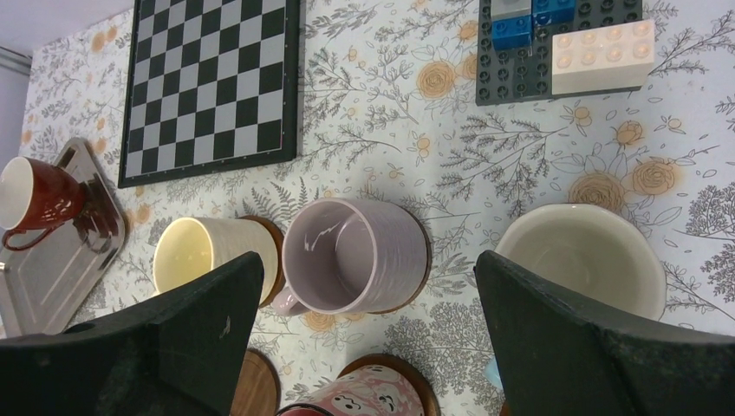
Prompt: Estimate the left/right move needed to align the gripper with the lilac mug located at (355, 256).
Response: 15 mm left

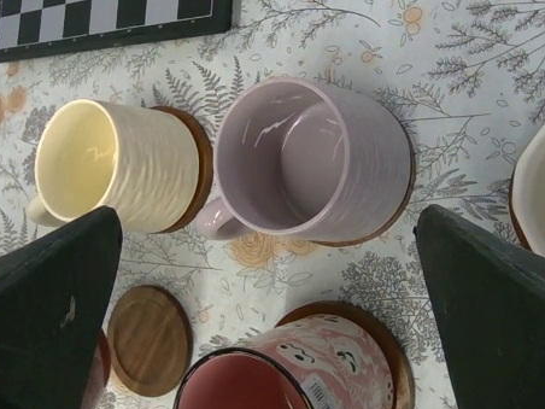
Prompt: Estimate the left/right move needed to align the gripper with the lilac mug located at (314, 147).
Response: 32 mm right

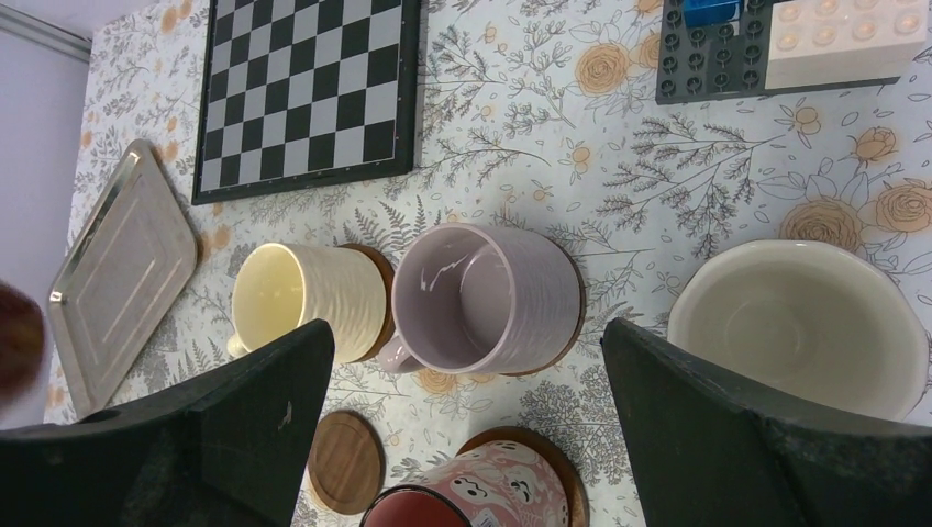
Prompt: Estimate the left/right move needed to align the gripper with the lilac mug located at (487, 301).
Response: 14 mm right

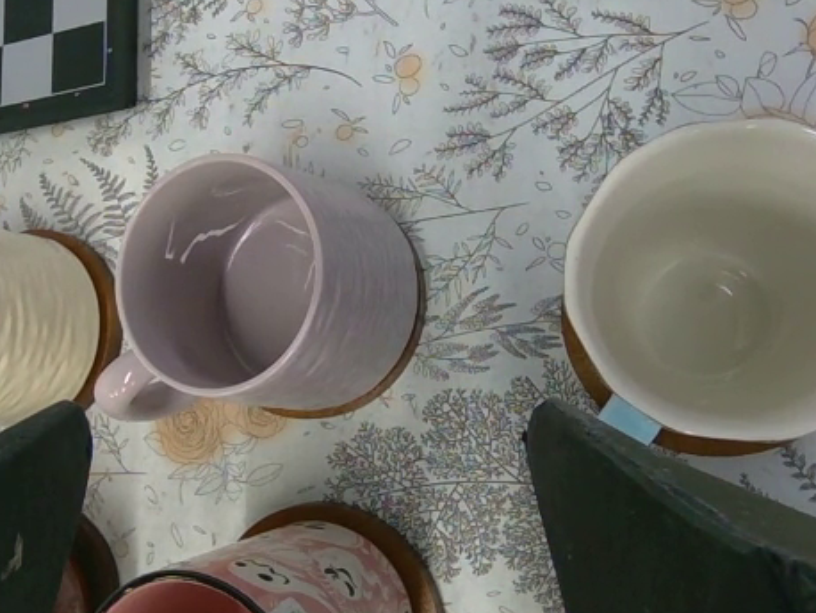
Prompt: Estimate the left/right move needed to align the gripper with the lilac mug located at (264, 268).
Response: 22 mm left

